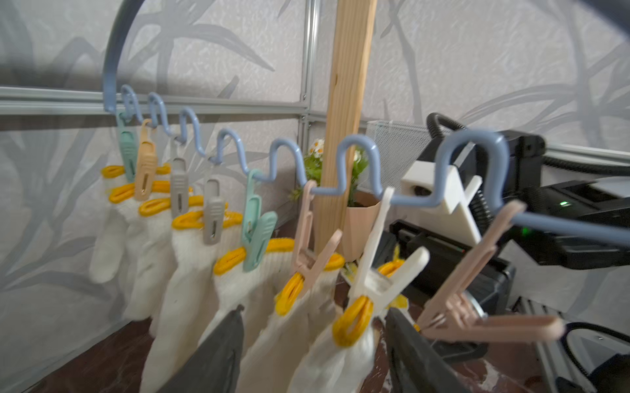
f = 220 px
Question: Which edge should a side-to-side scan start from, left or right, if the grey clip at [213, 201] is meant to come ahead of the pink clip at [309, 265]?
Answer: Left.

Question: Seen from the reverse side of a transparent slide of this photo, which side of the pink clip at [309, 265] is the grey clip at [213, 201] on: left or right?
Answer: Right.

